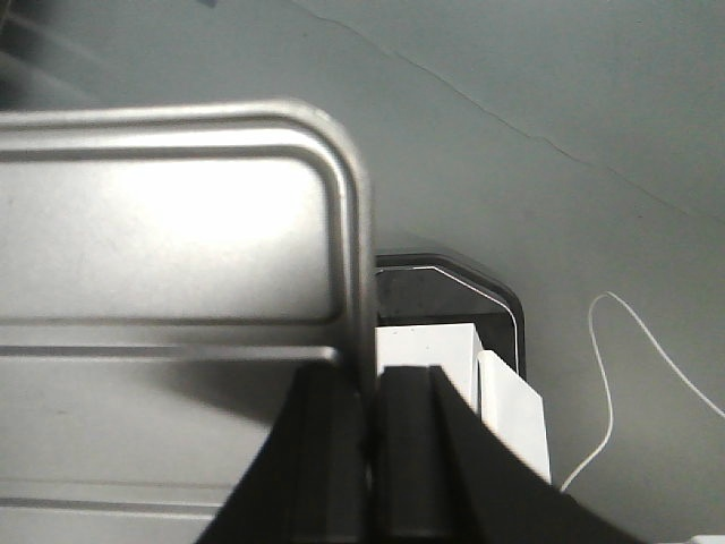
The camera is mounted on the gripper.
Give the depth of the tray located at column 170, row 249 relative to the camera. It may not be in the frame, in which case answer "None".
roughly 12 cm
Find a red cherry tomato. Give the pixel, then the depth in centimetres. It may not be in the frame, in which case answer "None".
None
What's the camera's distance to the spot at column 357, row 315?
roughly 12 cm
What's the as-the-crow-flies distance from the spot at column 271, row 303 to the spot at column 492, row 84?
roughly 86 cm
